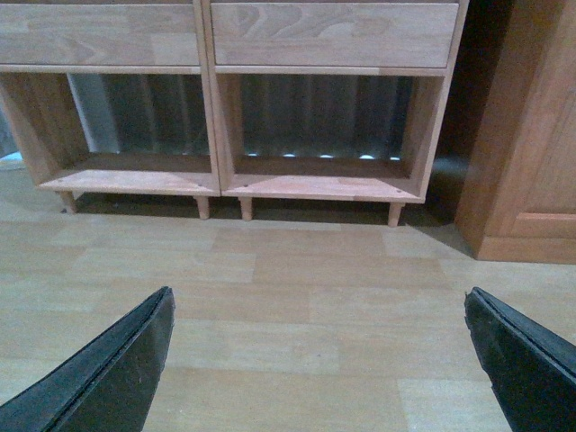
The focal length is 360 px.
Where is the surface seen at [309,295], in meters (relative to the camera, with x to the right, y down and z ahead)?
(0.050, 0.177, 0.839)

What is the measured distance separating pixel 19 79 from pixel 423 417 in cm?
131.0

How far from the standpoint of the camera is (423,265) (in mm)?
919

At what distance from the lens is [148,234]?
103.4cm

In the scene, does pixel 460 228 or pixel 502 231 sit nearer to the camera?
pixel 502 231

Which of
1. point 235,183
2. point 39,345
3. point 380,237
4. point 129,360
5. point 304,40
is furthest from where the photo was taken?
point 235,183

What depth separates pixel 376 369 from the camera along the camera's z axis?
2.212ft

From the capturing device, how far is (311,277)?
889mm

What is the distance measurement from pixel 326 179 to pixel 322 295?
469 mm

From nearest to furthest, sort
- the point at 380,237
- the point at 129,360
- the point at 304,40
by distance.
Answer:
1. the point at 129,360
2. the point at 304,40
3. the point at 380,237

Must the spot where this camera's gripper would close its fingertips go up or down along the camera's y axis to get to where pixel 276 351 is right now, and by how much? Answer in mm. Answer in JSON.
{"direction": "down", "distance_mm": 238}

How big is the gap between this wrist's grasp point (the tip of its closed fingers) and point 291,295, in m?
0.755

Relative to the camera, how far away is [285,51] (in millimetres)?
880

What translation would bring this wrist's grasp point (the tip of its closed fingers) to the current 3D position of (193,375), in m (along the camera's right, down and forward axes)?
(-0.183, 0.267, 0.562)

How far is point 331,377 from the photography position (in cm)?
66.0

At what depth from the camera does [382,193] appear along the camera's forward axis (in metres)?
1.094

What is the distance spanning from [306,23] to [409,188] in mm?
568

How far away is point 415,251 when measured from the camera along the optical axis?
0.968 meters

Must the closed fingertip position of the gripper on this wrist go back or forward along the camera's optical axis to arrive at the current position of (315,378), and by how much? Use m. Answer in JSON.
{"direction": "forward", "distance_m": 0.558}

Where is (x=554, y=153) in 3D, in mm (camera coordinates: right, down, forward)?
(612, -153, 813)

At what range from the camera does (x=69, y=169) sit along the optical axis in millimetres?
1239

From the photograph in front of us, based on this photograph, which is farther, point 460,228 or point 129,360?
point 460,228

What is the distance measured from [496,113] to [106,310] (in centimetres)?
103.3

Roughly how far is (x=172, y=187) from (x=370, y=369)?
0.786 metres

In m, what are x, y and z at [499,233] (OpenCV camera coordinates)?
(0.557, 0.035, 0.935)

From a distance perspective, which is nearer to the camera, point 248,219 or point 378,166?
point 248,219

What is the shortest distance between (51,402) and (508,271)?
3.382 ft
